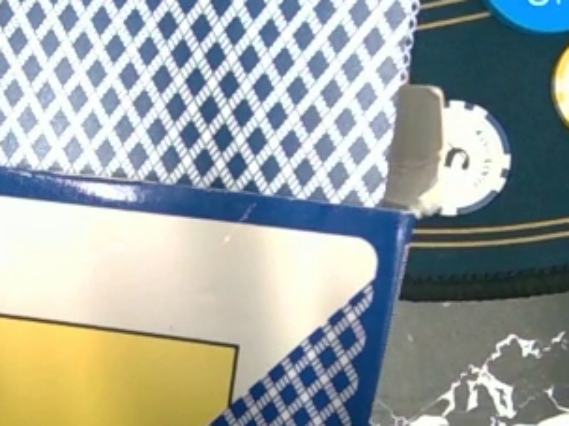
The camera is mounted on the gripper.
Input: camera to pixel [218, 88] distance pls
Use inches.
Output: 3.7 inches
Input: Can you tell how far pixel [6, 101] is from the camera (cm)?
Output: 9.2 centimeters
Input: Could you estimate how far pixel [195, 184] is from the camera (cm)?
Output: 9.4 centimeters
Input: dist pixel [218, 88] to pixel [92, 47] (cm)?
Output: 1.5 centimeters
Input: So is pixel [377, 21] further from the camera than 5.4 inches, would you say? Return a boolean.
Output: false
